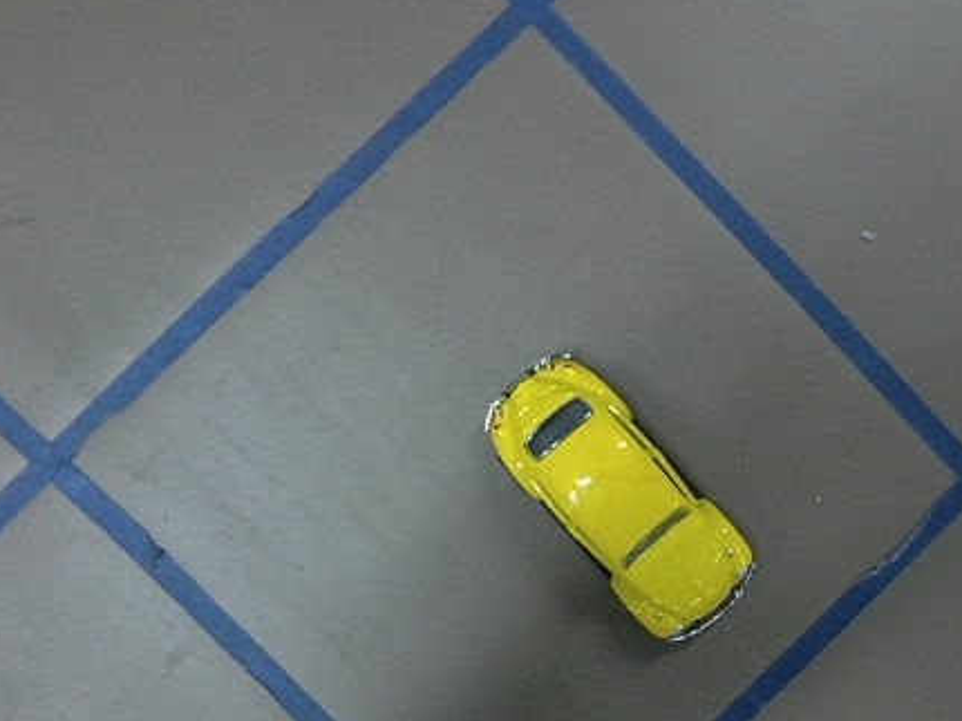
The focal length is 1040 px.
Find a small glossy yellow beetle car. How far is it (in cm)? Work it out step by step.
Location: (569, 442)
Opposite edges: (515, 381), (722, 613)
Span in pixels = √((722 - 515)² + (613 - 381)²) = 311 px
Actual span ≈ 11.4 cm
Depth = focal length · actual span / span in pixels = 1040 · 11.4 / 311 = 38.1 cm
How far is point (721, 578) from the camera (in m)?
0.37
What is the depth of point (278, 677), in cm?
38.2
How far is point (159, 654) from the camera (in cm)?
37.9
